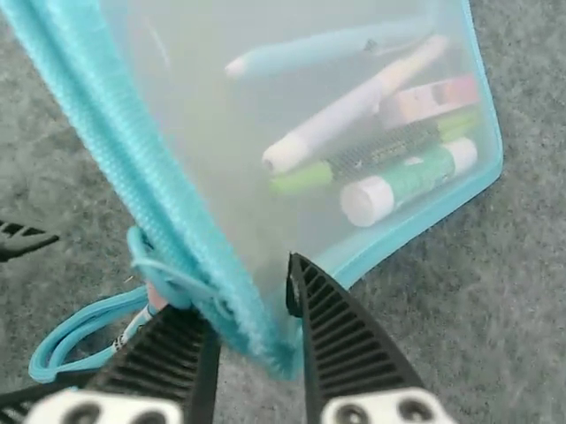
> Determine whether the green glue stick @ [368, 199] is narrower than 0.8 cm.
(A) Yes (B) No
B
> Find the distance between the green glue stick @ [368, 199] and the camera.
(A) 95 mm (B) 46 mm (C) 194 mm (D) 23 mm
C
